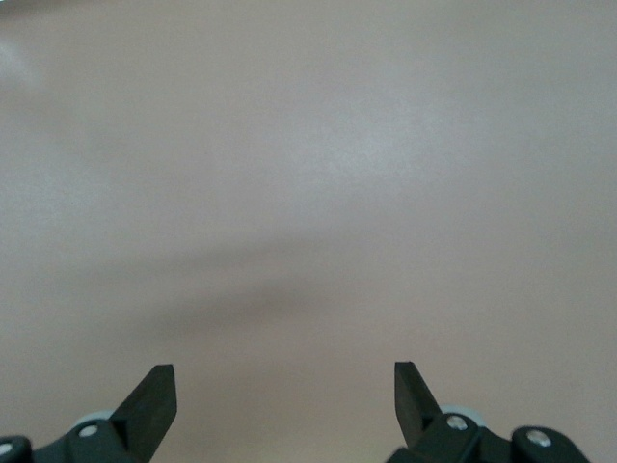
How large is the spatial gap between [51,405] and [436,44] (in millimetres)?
914

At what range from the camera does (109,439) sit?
101 millimetres

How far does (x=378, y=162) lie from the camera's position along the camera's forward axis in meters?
0.620

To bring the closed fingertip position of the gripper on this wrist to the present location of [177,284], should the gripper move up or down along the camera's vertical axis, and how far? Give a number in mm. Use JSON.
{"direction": "down", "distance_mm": 29}

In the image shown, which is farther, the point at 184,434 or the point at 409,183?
the point at 184,434

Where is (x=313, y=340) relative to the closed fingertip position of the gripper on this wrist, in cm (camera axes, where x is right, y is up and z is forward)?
(1.6, -13.0, 49.1)

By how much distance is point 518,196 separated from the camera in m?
0.625

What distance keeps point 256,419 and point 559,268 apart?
0.596m

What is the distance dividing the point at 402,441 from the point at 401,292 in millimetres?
278

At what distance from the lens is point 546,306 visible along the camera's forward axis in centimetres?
64.7

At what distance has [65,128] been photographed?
0.614 meters

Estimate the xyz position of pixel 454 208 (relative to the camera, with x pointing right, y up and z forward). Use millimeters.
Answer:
(242, 41, 628)

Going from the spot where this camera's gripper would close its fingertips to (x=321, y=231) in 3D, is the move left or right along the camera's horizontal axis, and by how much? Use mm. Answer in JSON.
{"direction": "right", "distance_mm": 29}

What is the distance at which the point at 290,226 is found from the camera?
0.632 metres

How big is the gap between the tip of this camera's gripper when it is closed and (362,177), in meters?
0.494

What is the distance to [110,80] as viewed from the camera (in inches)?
23.83

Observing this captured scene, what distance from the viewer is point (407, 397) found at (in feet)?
0.431

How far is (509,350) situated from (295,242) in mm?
425

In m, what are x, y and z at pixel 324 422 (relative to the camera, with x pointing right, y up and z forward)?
(0.024, -0.342, 0.672)

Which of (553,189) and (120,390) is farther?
(120,390)

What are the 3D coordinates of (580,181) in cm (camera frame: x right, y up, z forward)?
(45.4, 8.6, 62.1)

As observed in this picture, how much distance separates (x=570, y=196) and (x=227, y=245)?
587mm

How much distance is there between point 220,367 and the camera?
66.1 cm

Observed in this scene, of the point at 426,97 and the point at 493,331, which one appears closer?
the point at 426,97

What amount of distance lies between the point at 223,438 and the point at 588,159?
80.1 centimetres
